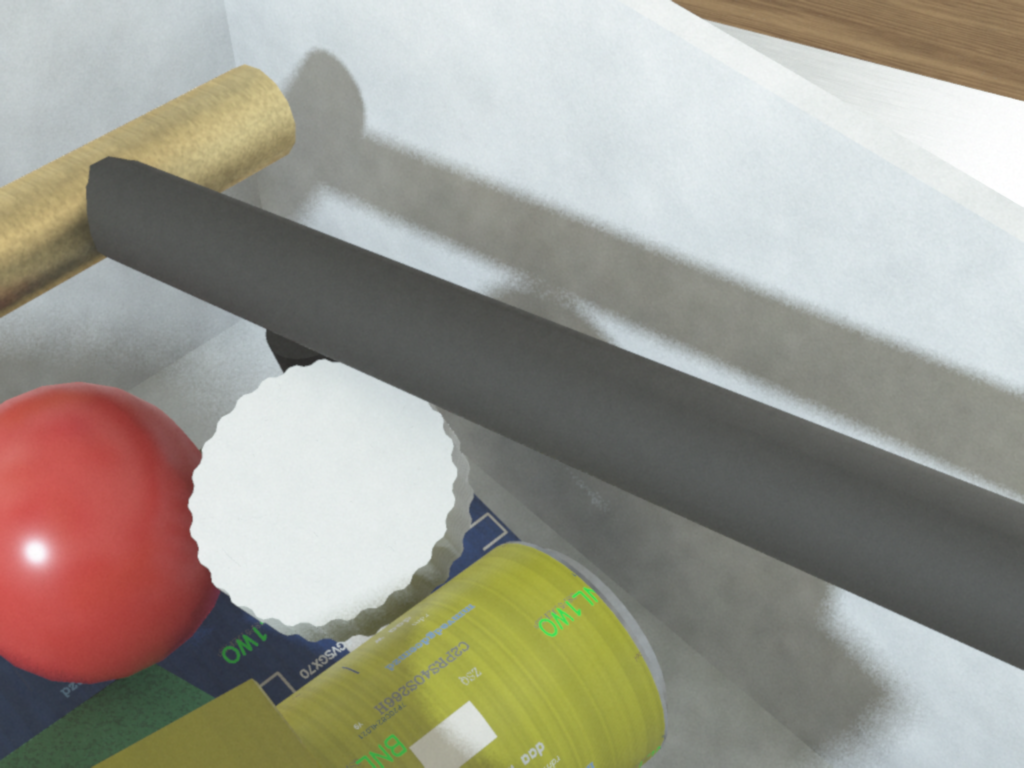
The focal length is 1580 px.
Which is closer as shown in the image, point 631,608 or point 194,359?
point 631,608

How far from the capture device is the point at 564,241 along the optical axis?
41.6 cm

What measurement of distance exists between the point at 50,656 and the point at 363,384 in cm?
9.0

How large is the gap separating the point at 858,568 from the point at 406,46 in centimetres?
22.0

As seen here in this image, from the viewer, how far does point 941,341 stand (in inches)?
12.82

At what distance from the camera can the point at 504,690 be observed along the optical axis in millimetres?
290

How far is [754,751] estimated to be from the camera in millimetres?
465

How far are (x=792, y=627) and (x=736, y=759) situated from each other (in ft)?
0.17

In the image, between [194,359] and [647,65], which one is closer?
[647,65]

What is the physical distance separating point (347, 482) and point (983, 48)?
1497mm

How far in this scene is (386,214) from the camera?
1.595ft

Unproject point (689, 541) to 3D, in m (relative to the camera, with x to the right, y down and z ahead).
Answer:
(0.051, 0.045, 0.453)

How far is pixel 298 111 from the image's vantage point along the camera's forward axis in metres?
0.49

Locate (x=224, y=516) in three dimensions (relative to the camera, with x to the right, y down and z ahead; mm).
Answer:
(-62, 29, 340)

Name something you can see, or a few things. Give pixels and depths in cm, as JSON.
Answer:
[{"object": "cap", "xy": [330, 502], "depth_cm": 33.6}]

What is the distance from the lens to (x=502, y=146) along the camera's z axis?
41.4 cm

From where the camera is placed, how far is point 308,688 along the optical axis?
297mm

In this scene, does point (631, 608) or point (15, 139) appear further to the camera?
point (631, 608)
